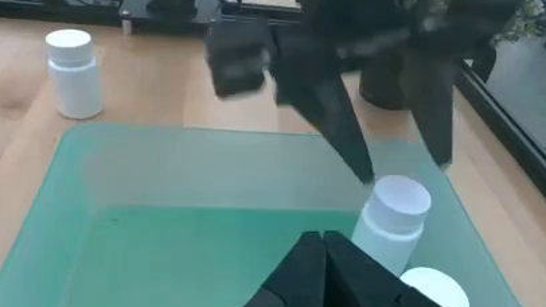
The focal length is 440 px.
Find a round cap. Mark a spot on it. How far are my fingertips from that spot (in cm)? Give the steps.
Where the fingertips would meet: pixel (320, 267), depth ~ 10.9 cm
Round cap: pixel (426, 279), depth ~ 22.0 cm
Forward = object depth - fingertip depth = 22.0 - 10.9 = 11.1 cm
Right of the fingertips ~ 6.4 cm
Down from the fingertips ~ 2.5 cm
Total distance = sqrt(forward**2 + right**2 + down**2) = sqrt(11.1**2 + 6.4**2 + 2.5**2) = 13.1 cm
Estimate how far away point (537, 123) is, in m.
2.414
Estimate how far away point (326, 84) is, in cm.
23.6
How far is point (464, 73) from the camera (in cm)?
55.6
